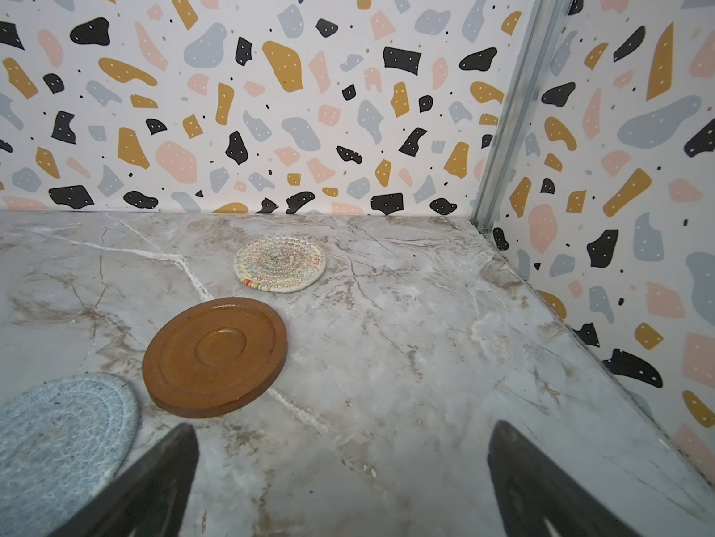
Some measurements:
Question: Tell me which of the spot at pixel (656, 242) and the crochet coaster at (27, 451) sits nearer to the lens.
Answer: the crochet coaster at (27, 451)

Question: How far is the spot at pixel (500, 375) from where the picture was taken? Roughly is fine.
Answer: 26 cm

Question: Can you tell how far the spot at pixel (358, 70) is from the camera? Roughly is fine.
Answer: 41 cm

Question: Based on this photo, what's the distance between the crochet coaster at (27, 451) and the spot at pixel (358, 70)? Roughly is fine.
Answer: 48 cm

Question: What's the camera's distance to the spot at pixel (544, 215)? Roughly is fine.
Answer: 43 cm

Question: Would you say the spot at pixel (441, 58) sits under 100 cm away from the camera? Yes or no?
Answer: yes

